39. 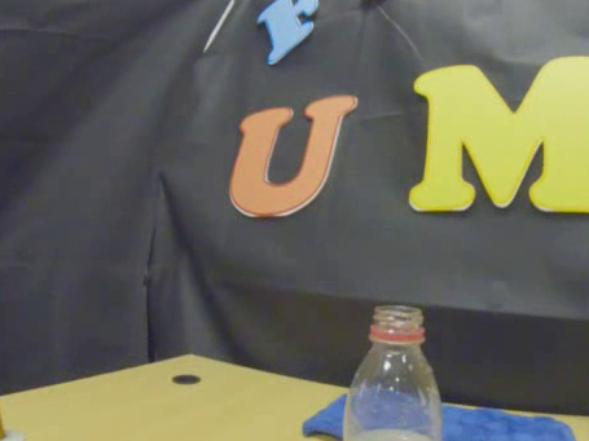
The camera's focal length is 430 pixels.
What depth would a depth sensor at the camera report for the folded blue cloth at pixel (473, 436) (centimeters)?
41.2 cm.

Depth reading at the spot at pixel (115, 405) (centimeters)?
60.2 cm.

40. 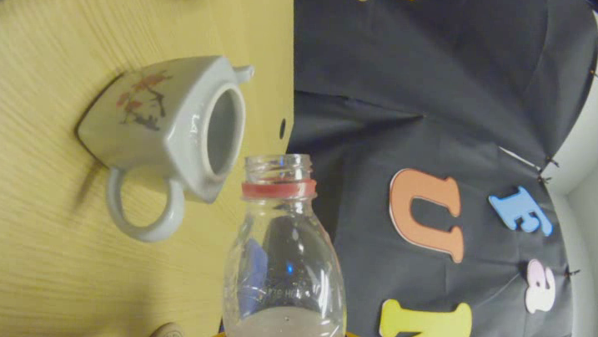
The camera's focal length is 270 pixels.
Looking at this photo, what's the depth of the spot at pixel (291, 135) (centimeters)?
99.1 cm.

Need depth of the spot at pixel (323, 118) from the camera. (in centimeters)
107.8 cm.

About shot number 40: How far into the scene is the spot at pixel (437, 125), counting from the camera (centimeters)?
118.0 cm.

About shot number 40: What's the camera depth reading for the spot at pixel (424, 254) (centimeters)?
72.4 cm.

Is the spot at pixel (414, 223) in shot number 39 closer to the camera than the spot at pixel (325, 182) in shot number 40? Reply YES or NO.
YES.

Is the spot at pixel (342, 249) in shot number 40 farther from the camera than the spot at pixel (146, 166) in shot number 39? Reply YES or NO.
NO.

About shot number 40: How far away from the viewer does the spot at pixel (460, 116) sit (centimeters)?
112.1 cm.

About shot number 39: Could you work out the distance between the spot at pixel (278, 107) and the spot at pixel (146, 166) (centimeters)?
51.9 cm.

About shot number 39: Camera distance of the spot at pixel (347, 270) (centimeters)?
77.0 cm.

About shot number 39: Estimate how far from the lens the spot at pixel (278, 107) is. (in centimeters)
109.0 cm.

